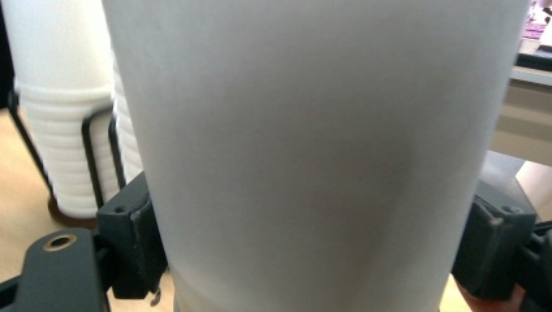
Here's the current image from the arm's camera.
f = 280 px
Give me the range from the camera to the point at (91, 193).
26.9 centimeters
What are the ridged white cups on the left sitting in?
A black wire holder
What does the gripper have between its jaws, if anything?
A pale cup
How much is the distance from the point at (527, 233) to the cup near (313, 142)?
6.0 centimeters
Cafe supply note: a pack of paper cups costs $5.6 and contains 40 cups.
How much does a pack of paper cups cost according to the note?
A pack of paper cups costs $5.6.
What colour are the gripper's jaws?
Black
